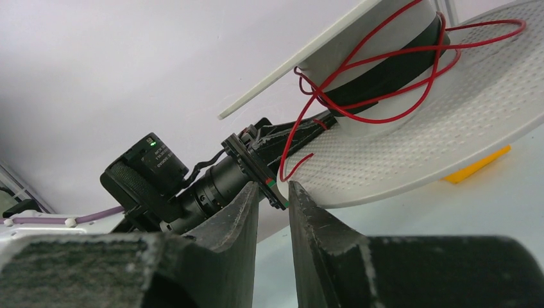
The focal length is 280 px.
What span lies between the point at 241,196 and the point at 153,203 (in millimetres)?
178

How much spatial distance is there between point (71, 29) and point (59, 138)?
0.724ft

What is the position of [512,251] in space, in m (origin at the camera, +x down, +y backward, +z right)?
(0.012, -0.034, 0.029)

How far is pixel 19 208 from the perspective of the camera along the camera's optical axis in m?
0.369

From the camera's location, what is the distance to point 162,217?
10.50 inches

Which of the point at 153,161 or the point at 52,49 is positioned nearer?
the point at 153,161

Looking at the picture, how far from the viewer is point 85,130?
1.899 feet

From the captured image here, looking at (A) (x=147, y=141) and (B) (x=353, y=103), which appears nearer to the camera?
(B) (x=353, y=103)

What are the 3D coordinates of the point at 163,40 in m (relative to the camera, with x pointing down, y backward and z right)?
(-0.235, -0.559, -0.226)

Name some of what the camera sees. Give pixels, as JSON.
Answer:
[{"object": "cables", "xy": [359, 83]}]

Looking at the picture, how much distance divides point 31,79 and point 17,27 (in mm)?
93

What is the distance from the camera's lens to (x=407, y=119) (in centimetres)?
16.7

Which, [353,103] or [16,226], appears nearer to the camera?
[353,103]

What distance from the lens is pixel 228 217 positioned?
0.305ft

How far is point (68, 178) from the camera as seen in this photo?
60.1 cm

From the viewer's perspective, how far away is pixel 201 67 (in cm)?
58.9

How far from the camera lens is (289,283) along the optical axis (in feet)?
1.691

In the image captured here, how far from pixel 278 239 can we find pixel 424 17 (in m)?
0.564
